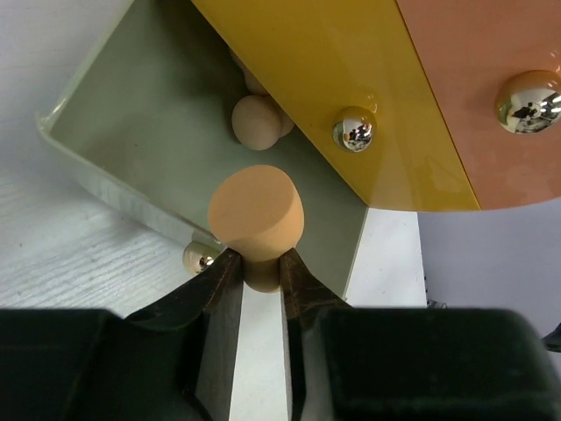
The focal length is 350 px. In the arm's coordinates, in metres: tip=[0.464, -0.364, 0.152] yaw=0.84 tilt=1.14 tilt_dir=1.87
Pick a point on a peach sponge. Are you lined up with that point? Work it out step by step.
Peach sponge: pixel (256, 217)
Spot straight below the gripper: (130, 238)
Error right in the picture: about -0.016 m (as if seen from straight overhead; perspective puts the point's pixel right of the landing spot)
Error up in the picture: about 0.015 m
Picture right, in the arm's axes = (cos(yaw), sin(yaw)) = (cos(0.84), sin(0.84)) = (0.667, 0.745)
Picture up, in the arm's axes = (-sin(yaw), cos(yaw)) = (-0.745, 0.667)
Move = error right * picture right + error up * picture up = -0.016 * (0.667, 0.745) + 0.015 * (-0.745, 0.667) = (-0.022, -0.002) m
Target = tip + move = (0.464, -0.364) + (-0.022, -0.002) = (0.442, -0.366) m
Distance to move = sqrt((-0.022)^2 + (-0.002)^2) = 0.022 m
Lined up (within 0.02 m)? 0.022 >= 0.02, so no
